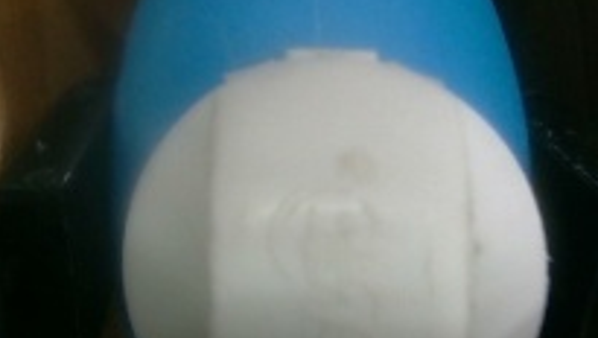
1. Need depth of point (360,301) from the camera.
2.3 inches or so.
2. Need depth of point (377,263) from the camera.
2.3 inches or so.
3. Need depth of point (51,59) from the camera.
3.5 inches or so.
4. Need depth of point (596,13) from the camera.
4.1 inches or so.
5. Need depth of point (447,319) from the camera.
2.4 inches or so.
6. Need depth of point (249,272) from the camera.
2.3 inches or so.
